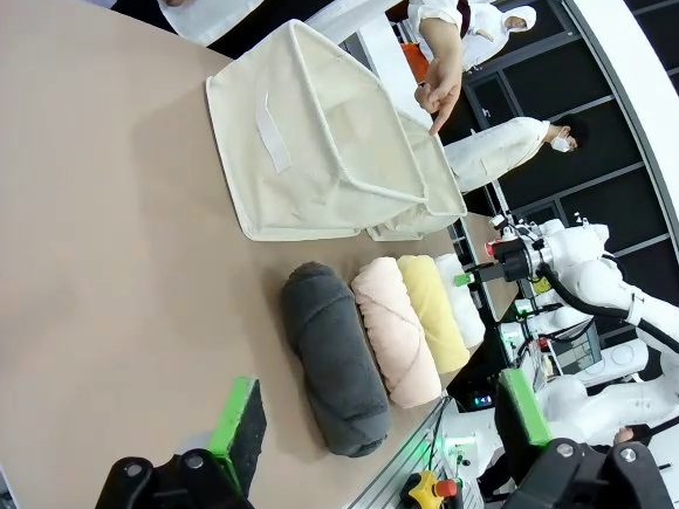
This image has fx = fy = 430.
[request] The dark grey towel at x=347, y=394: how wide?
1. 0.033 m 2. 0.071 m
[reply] 2. 0.071 m
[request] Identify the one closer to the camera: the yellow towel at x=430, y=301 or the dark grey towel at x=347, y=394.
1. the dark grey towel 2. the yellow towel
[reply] 1. the dark grey towel
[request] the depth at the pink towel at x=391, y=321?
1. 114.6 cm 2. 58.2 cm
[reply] 2. 58.2 cm
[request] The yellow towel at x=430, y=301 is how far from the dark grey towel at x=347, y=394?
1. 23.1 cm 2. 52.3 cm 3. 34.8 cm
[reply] 3. 34.8 cm
